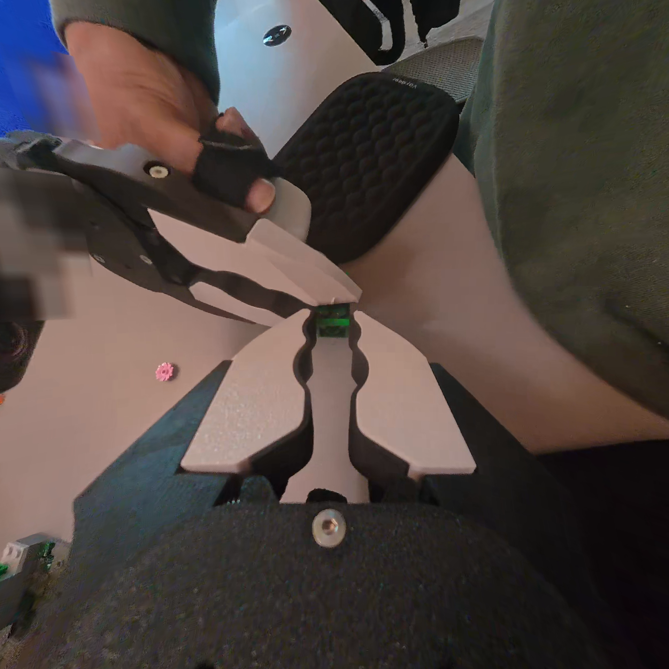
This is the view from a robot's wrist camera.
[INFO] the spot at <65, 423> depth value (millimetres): 236
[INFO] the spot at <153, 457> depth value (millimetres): 63
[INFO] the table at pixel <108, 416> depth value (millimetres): 229
